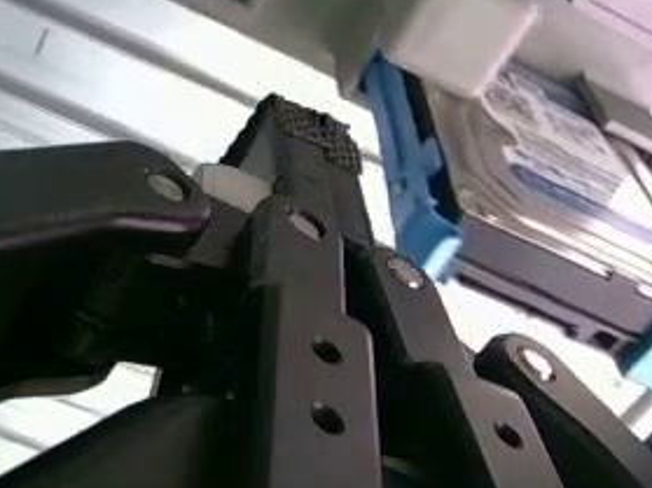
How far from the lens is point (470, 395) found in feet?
0.346

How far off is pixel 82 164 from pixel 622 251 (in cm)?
19.2

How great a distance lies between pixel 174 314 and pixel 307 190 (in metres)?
0.039

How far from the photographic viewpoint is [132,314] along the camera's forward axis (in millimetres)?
111

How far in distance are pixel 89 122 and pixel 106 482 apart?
12.92 inches

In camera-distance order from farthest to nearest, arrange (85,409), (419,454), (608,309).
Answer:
(85,409)
(608,309)
(419,454)

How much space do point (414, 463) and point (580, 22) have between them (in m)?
0.294

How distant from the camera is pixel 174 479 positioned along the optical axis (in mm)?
82

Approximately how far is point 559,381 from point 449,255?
10.8 centimetres

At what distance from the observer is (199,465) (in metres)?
0.085

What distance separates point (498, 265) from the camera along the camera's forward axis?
243mm

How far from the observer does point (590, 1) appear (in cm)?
34.7

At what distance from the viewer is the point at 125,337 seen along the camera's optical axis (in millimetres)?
112

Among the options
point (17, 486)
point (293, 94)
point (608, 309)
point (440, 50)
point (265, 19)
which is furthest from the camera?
point (293, 94)

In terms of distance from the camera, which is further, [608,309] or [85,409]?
[85,409]

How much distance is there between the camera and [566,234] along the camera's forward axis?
25.4 cm

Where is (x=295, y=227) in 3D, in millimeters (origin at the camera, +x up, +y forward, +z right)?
(2, 123, -4)

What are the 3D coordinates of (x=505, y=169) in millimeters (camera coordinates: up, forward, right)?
(21, 268, 50)

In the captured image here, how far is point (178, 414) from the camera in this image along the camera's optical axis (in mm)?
90

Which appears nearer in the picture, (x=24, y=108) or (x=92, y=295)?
(x=92, y=295)

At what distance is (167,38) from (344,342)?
0.949ft

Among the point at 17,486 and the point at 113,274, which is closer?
the point at 17,486

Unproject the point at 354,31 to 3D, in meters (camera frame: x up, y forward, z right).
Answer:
(0.080, 0.348, 0.010)
